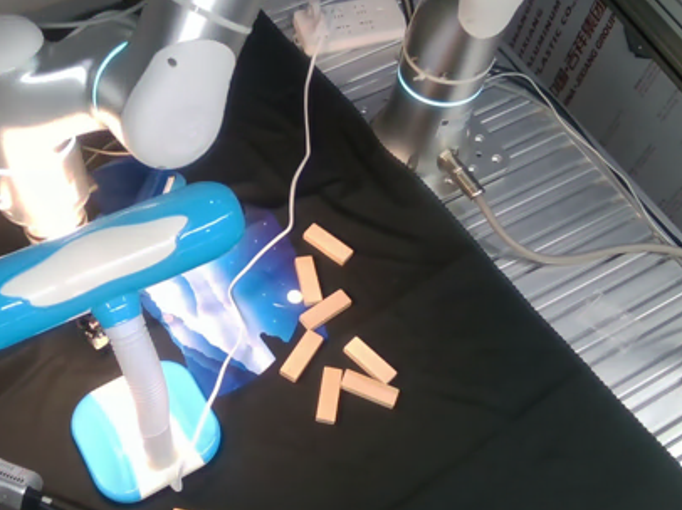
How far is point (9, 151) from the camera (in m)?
0.731
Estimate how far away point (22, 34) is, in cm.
67.1
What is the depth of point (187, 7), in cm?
63.3
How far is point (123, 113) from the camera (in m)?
0.667
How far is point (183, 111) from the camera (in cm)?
66.9
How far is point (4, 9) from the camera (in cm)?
66.0
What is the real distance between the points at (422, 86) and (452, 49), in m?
0.083
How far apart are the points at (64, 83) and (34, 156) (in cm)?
8.3
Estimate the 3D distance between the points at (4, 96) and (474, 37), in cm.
59.6
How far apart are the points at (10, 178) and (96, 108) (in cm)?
12.3
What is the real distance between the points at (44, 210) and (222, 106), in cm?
22.3
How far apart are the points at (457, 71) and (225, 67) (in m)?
0.475
